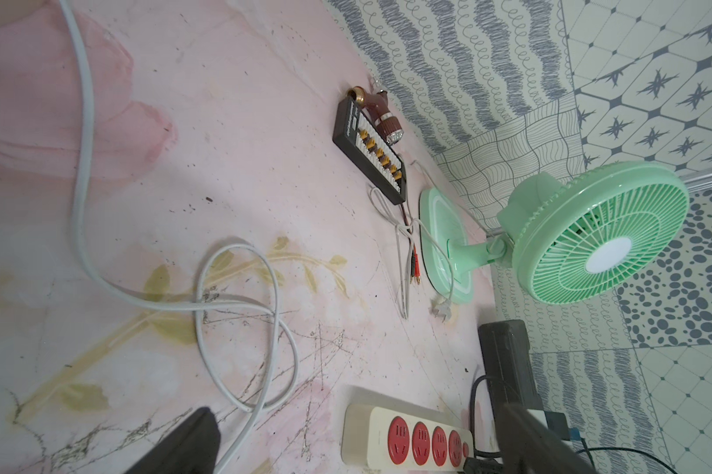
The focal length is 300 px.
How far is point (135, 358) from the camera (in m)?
0.162
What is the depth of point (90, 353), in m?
0.148
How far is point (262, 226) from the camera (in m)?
0.247
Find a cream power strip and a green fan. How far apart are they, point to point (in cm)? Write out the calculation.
Cream power strip: pixel (389, 438), depth ≈ 27.3 cm
Green fan: pixel (588, 228), depth ≈ 37.3 cm
Gap across the image ≈ 32.4 cm
Depth gap = 37.3 − 27.3 = 10.0 cm
Distance = √(gap across the image² + depth gap²) = √(32.4² + 10.0²) = 33.9 cm
